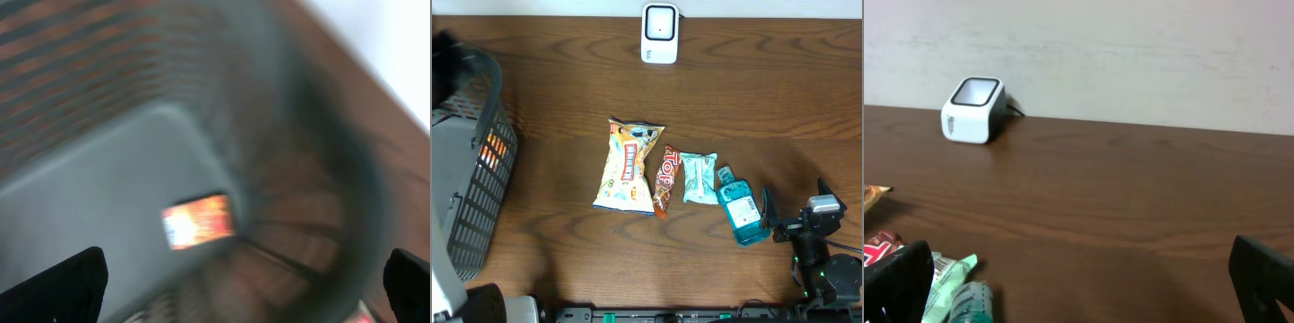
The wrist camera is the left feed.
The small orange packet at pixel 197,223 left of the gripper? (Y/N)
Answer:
Y
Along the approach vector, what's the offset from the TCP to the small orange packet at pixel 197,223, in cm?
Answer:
23.9 centimetres
